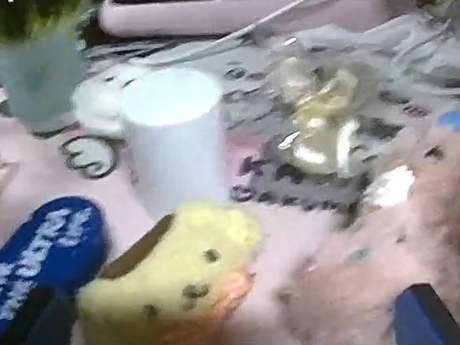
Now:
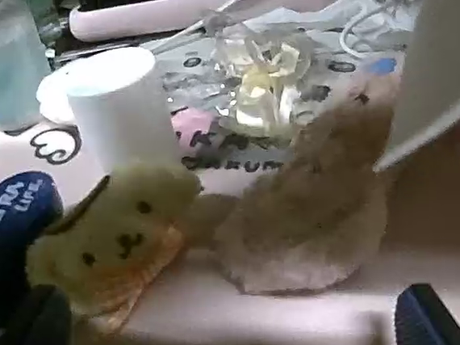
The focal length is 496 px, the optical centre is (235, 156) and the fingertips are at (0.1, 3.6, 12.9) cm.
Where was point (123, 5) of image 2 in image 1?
[161, 2]
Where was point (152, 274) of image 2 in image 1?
[214, 326]
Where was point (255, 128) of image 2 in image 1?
[314, 165]
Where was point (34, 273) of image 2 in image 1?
[86, 317]
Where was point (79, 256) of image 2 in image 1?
[141, 307]
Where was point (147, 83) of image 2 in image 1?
[210, 115]
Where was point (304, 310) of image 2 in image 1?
out of view
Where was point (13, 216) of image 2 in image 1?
[60, 250]
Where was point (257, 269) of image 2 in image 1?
[322, 326]
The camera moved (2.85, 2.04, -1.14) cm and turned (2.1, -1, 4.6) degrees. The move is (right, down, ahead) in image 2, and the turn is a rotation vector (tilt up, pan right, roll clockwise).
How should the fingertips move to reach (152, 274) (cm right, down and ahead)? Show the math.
Same point in image 1: (214, 326)
Lens distortion: small
Corrected for the turn = (214, 326) rotated by (-2.1, 1, -4.6) degrees = (237, 347)
Shift in x = 237 - 152 = 85 px
Pixels from centre = 237 - 235 = 2 px
Depth = (focal length · move right - pixels from centre · move ahead) / shift = (496 · 2.85 - 2 · (-1.14)) / 85 = (1413.6 - (-2.28)) / 85 = 1415.88 / 85 = 16.7 cm
Right of the camera ≈ -2.9 cm
Down from the camera ≈ 4.1 cm
From the fingertips = (right, down, depth) - fingertips = (-2.9, 4.1, 16.7) - (0.1, 3.6, 12.9) = (-3.0, 0.5, 3.8) cm
Would closing now pinch that exact spot? no
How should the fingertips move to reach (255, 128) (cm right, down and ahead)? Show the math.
Same point in image 1: (314, 165)
Lens distortion: small
Corrected for the turn = (314, 165) rotated by (-2.1, 1, -4.6) degrees = (324, 176)
Shift in x = 324 - 255 = 69 px
Pixels from centre = 324 - 235 = 89 px
Depth = (focal length · move right - pixels from centre · move ahead) / shift = (496 · 2.85 - 89 · (-1.14)) / 69 = (1413.6 - (-101.46)) / 69 = 1515.06 / 69 = 22.0 cm
Right of the camera = (x - centre x) · depth / focal length = (255 - 235) · 22.0 / 496 = 0.9 cm
Down from the camera = (y - centre y) · depth / focal length = (128 - 156) · 22.0 / 496 = -1.2 cm
From the fingertips = (right, down, depth) - fingertips = (0.9, -1.2, 22.0) - (0.1, 3.6, 12.9) = (0.8, -4.8, 9.1) cm
Would closing now pinch that exact spot? no
